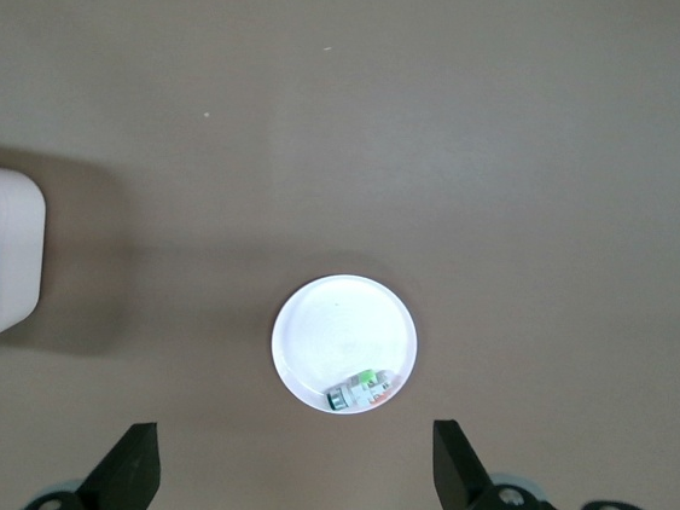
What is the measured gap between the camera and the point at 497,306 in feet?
2.007

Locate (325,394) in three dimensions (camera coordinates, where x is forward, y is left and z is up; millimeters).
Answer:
(617, 19, -185)

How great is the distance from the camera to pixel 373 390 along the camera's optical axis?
0.588m

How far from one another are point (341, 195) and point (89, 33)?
14.40 inches

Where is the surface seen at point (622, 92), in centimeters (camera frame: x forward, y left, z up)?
(58.2, -34.7, 20.0)

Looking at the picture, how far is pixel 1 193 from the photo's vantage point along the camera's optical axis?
0.473 meters

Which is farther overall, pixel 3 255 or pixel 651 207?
pixel 651 207

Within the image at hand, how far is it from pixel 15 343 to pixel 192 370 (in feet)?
0.789

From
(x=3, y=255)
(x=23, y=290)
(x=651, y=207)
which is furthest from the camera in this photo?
(x=651, y=207)

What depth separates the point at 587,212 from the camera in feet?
1.966

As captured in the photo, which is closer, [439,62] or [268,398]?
[439,62]

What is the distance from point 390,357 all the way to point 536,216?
259 mm

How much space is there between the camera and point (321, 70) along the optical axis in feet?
1.877

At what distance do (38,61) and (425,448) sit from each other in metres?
0.705

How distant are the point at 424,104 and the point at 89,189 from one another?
1.423ft

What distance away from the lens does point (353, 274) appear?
604 millimetres

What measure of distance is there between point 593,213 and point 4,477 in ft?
2.854

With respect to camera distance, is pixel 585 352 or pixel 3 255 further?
pixel 585 352

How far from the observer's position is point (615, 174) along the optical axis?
594 millimetres

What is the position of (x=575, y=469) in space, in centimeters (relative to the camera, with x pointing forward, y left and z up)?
(64.1, -32.3, -29.4)

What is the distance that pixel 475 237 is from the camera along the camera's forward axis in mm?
601

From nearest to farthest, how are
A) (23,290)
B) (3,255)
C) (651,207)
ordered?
(3,255)
(23,290)
(651,207)

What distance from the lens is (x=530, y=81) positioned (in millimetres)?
578
